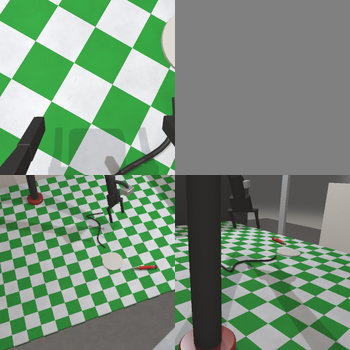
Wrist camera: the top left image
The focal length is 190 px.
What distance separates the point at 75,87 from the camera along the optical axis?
0.801 ft

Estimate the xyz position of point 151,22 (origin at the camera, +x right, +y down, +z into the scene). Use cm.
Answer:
(9.0, -9.2, 26.4)

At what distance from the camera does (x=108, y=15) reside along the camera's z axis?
0.854ft

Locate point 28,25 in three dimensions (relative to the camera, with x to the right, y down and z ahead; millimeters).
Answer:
(-78, -82, 249)

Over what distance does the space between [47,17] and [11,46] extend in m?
0.061

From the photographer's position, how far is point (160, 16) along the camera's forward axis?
0.267 meters

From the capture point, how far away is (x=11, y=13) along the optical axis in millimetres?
249

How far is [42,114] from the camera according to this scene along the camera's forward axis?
0.776 ft

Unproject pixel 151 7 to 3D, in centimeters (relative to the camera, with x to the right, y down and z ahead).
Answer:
(9.1, -11.5, 26.7)

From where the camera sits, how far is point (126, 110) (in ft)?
0.808

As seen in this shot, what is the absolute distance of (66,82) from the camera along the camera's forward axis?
0.244m

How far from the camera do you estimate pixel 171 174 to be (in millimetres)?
241

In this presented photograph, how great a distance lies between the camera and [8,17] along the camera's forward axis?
0.248 metres
